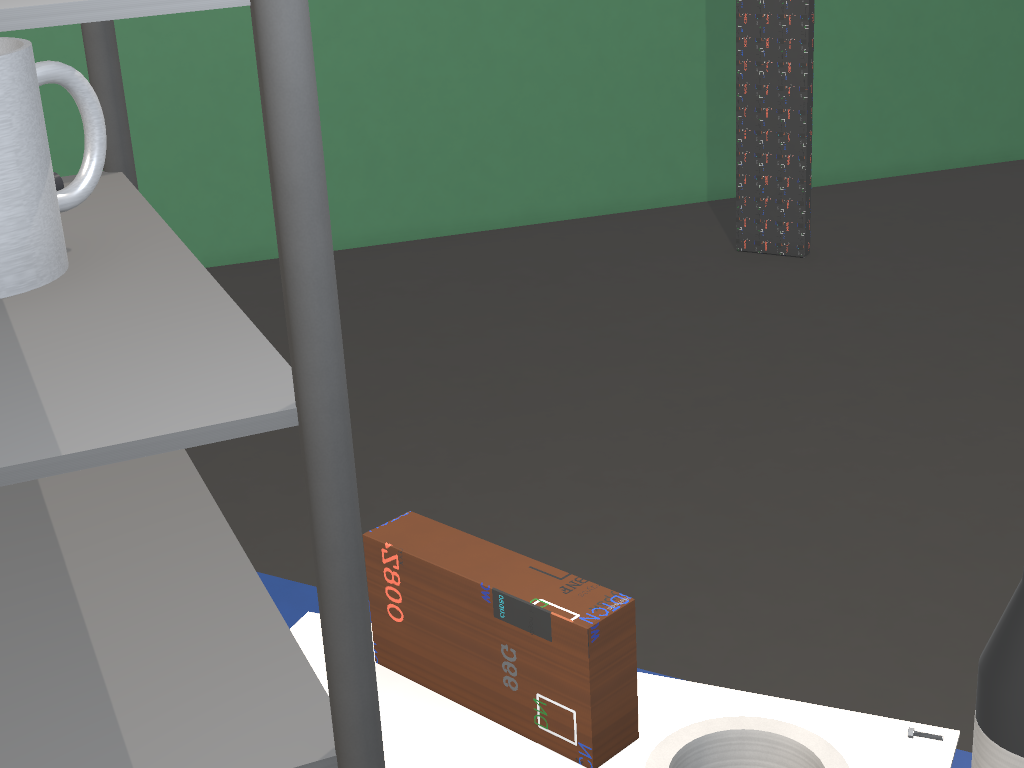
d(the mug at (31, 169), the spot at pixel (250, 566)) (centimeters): 20.2
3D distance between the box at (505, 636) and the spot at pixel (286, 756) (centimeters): 24.9
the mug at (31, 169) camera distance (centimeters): 64.4
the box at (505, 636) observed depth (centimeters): 79.8
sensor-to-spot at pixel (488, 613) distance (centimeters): 80.2
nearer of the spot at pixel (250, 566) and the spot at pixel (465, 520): spot at pixel (250, 566)
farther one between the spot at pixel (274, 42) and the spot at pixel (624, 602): spot at pixel (624, 602)
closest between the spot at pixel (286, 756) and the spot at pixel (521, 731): spot at pixel (286, 756)
